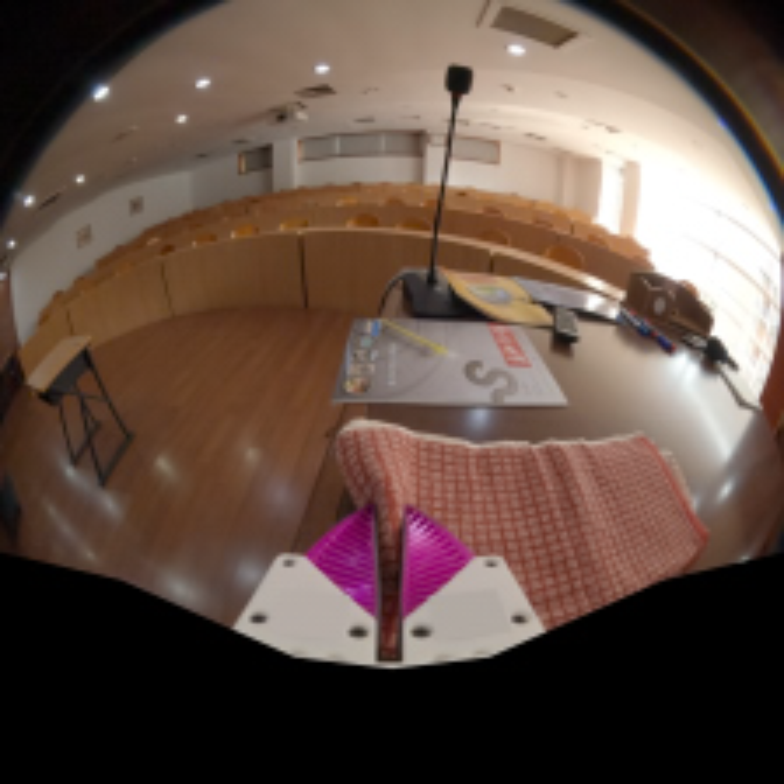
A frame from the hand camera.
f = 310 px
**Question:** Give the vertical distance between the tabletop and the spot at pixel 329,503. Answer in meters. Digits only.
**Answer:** 0.00

